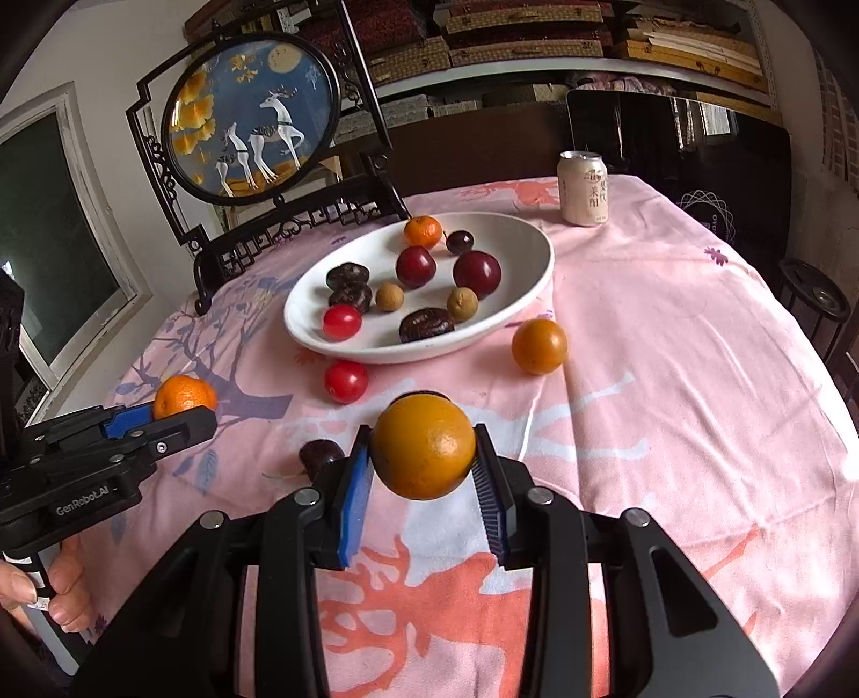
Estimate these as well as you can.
Operator: Within the camera frame, is the white oval plate at <523, 253> situated up or down from the orange fruit at <422, 440>?
Options: down | up
Robot: up
Operator: Using the white oval plate at <523, 253> as the origin, is the round deer painting up or down along the image's vertical axis?
Options: up | down
Robot: up
Operator: Should the dark dried fruit at <424, 323> go down or up in the frame in order to reach the round deer painting?
Options: down | up
Robot: up
Operator: one word, left or right: which side of the round deer painting is the orange fruit at <422, 440> on in the picture?
Options: right | left
Robot: right
Operator: Toward the round deer painting: must the dark dried fruit at <424, 323> shift left or right in the frame?
Options: left | right
Robot: left
Operator: Is the orange fruit at <422, 440> slimmer than 2cm?
Options: Yes | No
Robot: No
